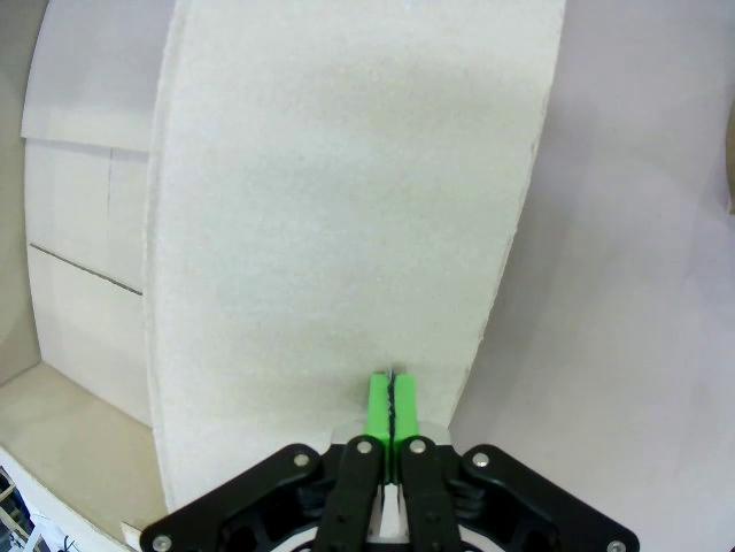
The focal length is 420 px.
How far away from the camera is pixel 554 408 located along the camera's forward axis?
0.214 m

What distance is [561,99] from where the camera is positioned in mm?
166

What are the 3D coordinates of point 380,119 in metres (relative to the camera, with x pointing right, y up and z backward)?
(0.003, 0.046, -0.107)

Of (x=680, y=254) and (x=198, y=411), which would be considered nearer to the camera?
(x=198, y=411)

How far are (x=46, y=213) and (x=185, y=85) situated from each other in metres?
0.261

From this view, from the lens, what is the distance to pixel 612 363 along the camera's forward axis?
19.8 cm

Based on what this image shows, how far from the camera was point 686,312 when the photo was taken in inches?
7.05

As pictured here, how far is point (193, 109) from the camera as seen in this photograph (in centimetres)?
10.1

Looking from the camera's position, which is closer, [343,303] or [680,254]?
[343,303]

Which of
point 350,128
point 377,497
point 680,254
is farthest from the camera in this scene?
point 680,254

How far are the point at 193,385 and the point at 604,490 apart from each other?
0.263 metres

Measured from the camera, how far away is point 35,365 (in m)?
0.305

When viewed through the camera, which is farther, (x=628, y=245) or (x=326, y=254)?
(x=628, y=245)

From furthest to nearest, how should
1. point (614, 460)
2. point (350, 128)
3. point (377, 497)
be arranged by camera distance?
point (614, 460) > point (350, 128) > point (377, 497)

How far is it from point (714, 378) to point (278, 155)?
26.9cm

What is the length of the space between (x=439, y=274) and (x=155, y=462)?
27.3cm

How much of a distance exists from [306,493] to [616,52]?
222 millimetres

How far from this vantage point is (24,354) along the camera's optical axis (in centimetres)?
29.1

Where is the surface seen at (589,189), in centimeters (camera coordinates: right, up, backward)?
(10.8, 4.7, -17.5)

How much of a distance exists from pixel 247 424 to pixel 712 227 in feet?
0.802

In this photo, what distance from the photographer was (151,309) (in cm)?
12.2

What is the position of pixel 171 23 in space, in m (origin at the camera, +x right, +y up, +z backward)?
(-0.057, 0.075, -0.091)

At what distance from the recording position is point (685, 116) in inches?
5.91
